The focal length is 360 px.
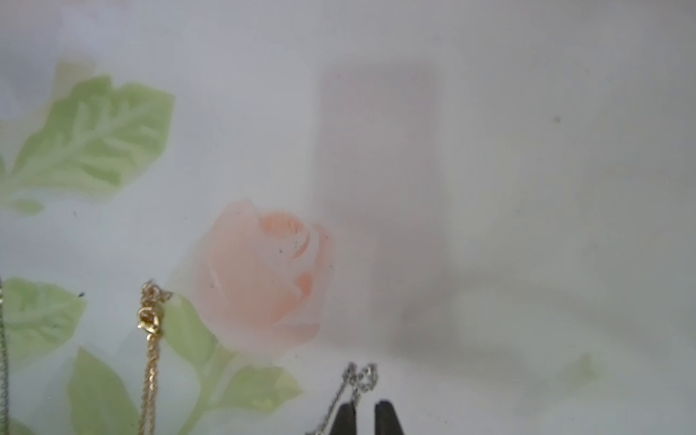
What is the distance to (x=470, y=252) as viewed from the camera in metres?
0.109

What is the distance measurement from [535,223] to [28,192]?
0.520ft

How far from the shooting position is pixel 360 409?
0.125m

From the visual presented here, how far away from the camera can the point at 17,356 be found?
136mm

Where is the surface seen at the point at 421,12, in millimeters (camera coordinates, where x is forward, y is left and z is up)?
(95, -20, 51)

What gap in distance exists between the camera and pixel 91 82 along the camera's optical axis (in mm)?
110

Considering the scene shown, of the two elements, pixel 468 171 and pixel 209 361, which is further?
pixel 209 361

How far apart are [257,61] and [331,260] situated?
0.059 meters

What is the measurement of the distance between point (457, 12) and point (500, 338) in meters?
0.091

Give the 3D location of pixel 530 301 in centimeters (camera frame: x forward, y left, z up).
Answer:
(11.0, -5.7, -2.4)

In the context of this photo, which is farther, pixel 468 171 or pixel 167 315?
pixel 167 315

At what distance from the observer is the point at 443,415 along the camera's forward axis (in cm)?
12.2

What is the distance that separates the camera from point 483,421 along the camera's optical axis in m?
0.121

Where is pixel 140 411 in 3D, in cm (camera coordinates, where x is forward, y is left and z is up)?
(13.6, 7.4, -6.5)

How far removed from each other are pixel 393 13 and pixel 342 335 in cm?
9.1

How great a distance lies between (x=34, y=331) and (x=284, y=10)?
13.3cm

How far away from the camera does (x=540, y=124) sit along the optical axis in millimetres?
98

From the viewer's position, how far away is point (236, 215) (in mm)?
114

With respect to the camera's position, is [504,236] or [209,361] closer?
[504,236]

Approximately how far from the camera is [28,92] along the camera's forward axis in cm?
11.3

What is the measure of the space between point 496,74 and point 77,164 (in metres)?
0.128
